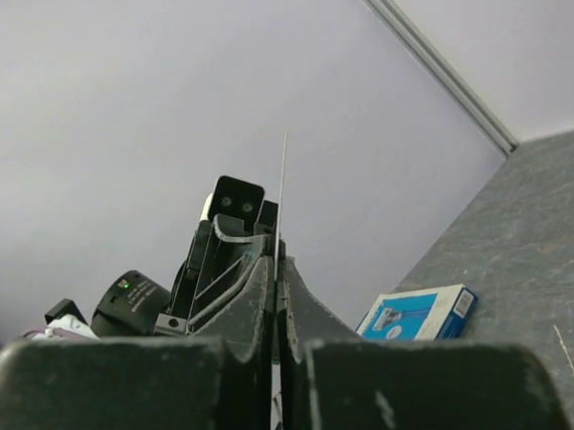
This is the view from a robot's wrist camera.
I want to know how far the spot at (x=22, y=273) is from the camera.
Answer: 69.6 centimetres.
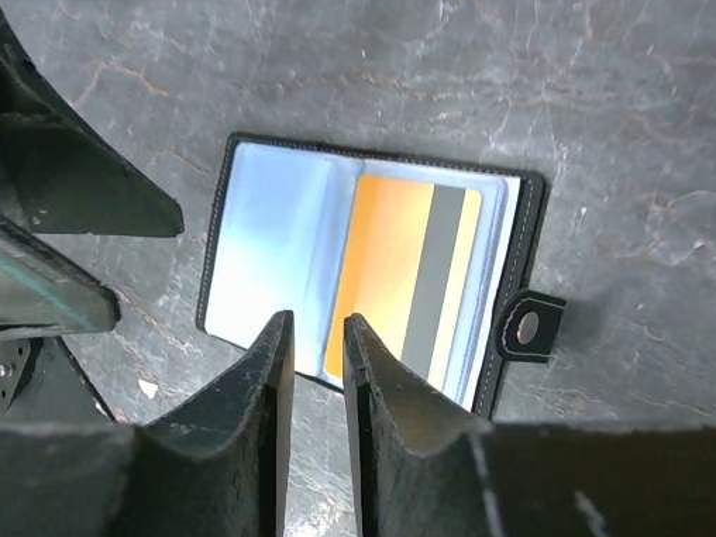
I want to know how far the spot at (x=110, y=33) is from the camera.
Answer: 34.3 centimetres.
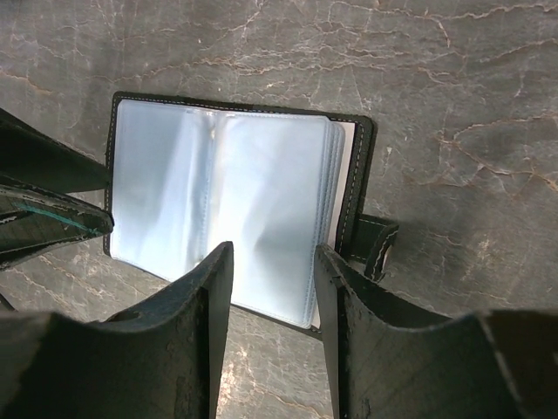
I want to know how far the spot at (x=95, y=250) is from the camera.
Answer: 23.3 centimetres.
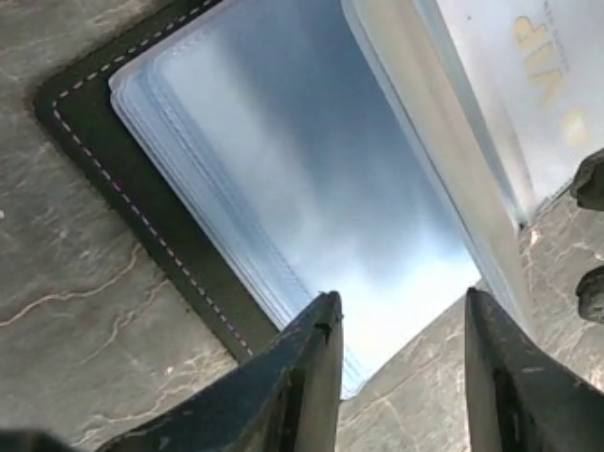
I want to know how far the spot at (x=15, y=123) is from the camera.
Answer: 14.2 centimetres.
